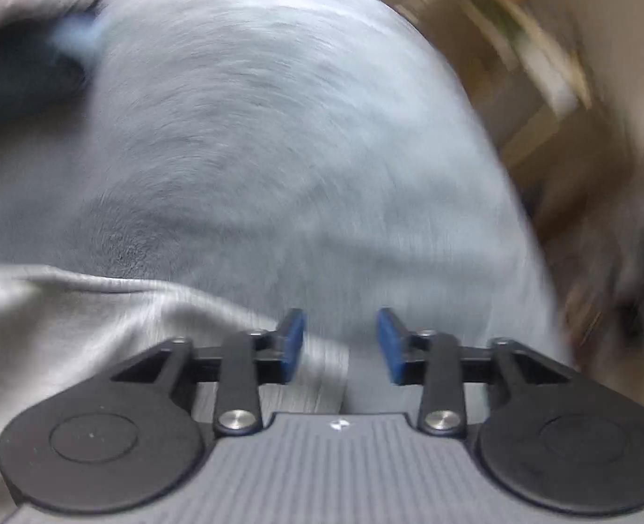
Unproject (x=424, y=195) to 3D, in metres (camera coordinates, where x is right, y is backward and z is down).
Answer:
(0.121, -0.392, -0.078)

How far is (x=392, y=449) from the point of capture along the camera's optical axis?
0.175 feet

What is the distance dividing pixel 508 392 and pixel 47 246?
0.963ft

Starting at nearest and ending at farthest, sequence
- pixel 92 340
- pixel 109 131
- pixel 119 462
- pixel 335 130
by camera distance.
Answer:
pixel 119 462 < pixel 92 340 < pixel 109 131 < pixel 335 130

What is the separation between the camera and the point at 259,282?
0.264 meters

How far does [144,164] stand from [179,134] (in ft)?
0.167

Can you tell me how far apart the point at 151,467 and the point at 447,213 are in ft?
1.319

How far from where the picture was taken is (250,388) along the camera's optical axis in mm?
74

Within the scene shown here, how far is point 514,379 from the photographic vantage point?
71mm

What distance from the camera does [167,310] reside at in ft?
0.728

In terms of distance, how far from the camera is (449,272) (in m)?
0.347

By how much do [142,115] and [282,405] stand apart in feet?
0.986

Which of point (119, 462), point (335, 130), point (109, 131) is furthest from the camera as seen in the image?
point (335, 130)

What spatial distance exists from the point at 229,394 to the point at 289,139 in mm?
324

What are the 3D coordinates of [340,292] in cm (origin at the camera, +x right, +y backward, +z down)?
(1.5, -28.6, 2.5)

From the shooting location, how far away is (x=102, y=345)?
19.4 cm

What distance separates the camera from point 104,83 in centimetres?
29.6

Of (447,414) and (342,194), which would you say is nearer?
(447,414)

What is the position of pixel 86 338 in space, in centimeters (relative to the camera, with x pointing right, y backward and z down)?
(-16.1, -19.3, 5.2)

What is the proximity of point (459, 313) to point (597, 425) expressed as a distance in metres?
0.291

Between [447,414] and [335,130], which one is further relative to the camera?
[335,130]

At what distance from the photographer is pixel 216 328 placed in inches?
9.06
